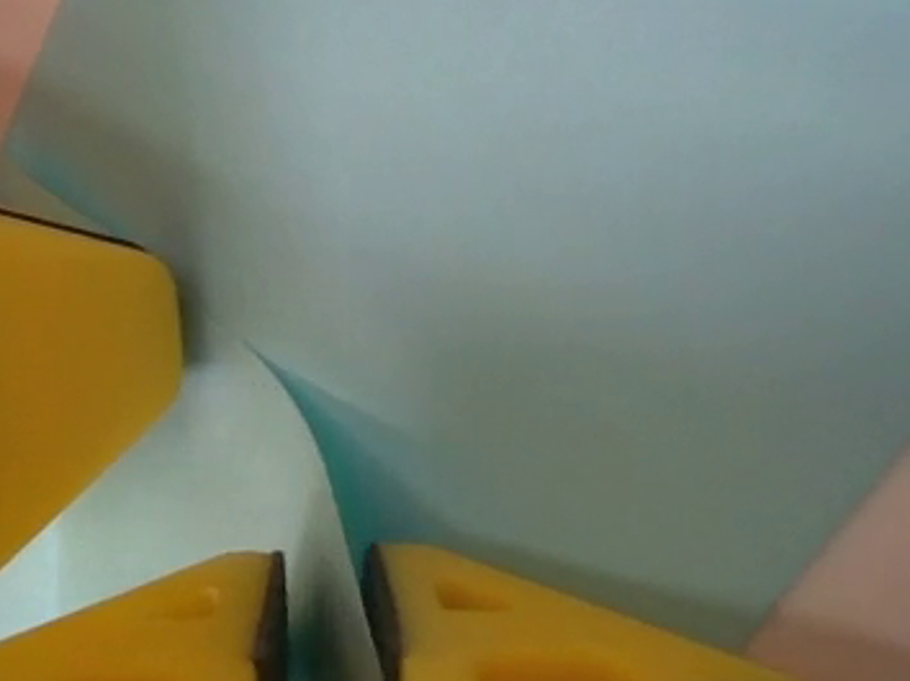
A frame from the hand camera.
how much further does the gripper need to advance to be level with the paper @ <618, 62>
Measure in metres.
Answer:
Approximately 0.013 m
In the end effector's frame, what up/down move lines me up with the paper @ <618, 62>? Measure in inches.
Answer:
1.8 in up
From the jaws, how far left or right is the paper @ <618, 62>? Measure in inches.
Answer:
0.9 in right
